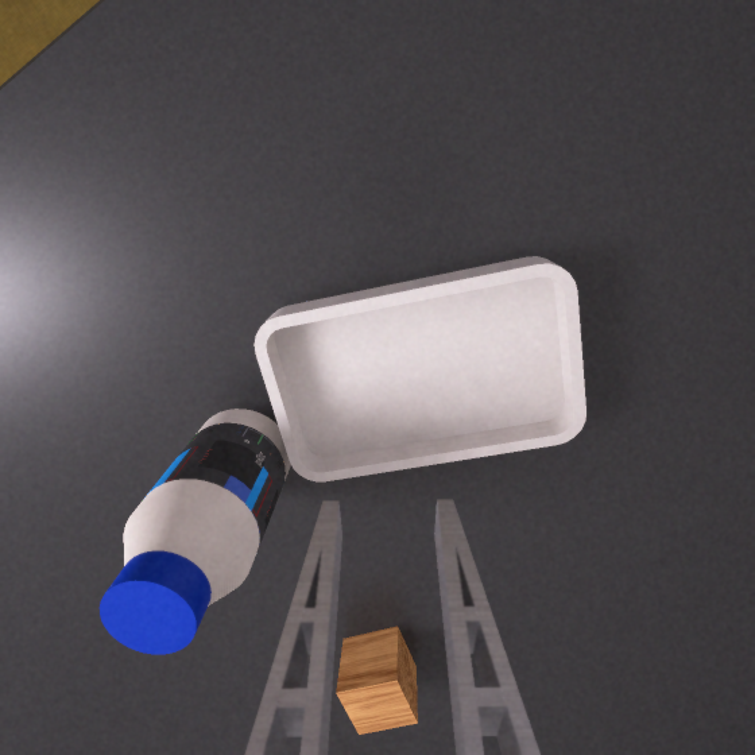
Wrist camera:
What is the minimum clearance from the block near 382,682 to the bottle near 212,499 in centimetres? 10.6
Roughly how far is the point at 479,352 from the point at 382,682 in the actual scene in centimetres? 17.5
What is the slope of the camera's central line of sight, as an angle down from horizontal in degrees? 68
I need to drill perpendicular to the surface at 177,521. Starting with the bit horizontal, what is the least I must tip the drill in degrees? 28
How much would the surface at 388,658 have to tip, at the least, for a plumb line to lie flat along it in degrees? 0
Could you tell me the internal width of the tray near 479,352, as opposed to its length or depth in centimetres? 6.9
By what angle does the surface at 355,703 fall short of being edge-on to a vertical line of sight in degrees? 90
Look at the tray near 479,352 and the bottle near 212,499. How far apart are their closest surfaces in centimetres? 0.4
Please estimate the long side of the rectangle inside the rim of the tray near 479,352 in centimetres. 12.0
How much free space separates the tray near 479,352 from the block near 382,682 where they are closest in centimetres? 11.1
